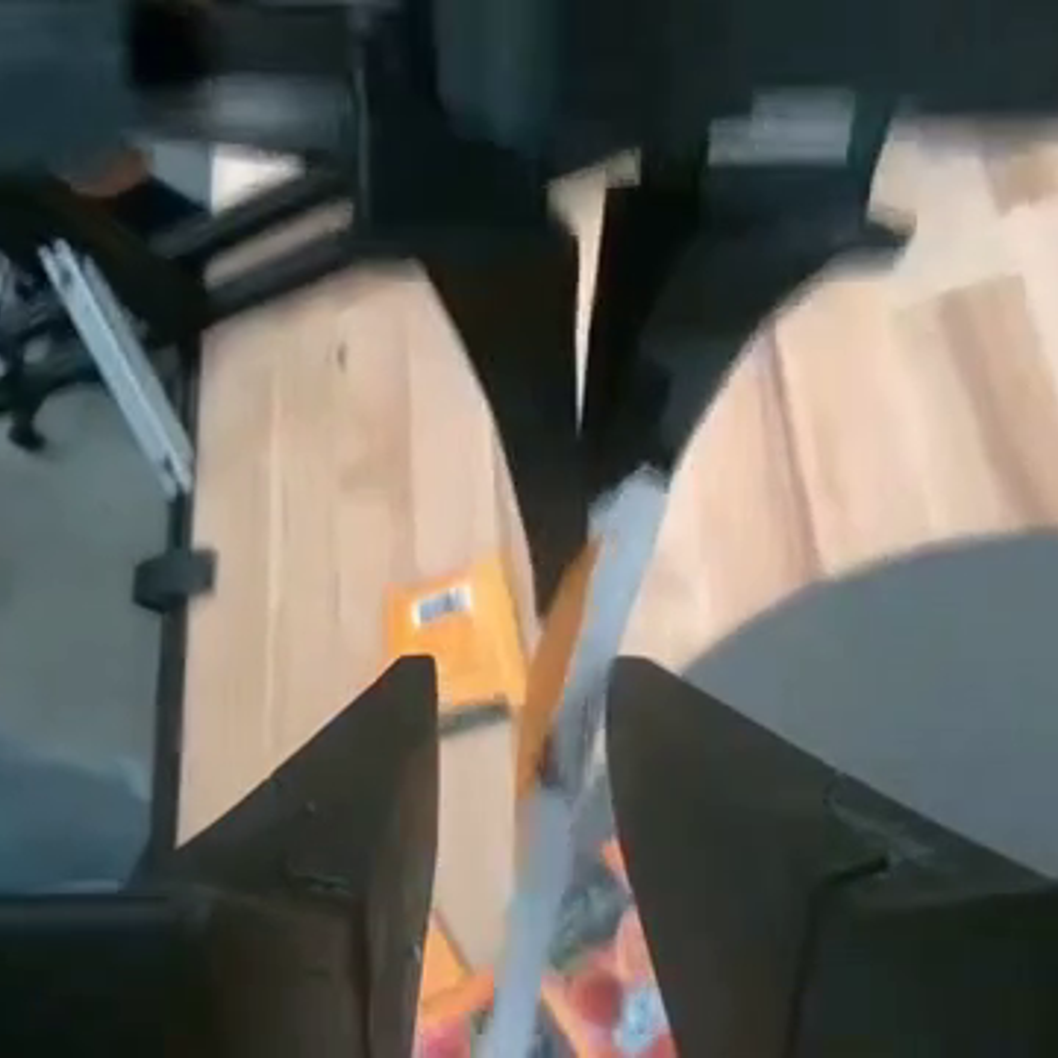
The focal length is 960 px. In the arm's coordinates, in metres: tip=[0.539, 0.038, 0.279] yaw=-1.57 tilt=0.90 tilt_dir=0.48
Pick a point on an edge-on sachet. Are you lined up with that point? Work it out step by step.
Edge-on sachet: pixel (571, 636)
Where the gripper would land, going straight down: (877, 863)
Offset right in the picture ≈ -0.009 m
Offset up in the picture ≈ 0.018 m
Picture right, in the arm's axes = (cos(yaw), sin(yaw)) = (cos(-1.57), sin(-1.57)) = (0.001, -1.000)
Picture up, in the arm's axes = (-sin(yaw), cos(yaw)) = (1.000, 0.001)
Move = offset right × picture right + offset up × picture up = -0.009 × (0.001, -1.000) + 0.018 × (1.000, 0.001) = (0.018, 0.009) m
Goal = tip + move = (0.539, 0.038) + (0.018, 0.009) = (0.557, 0.047) m
Distance to move = √(0.018² + 0.009²) = 0.02012 m
Lined up (within 0.02 m)? 0.02012 ≥ 0.02, so no
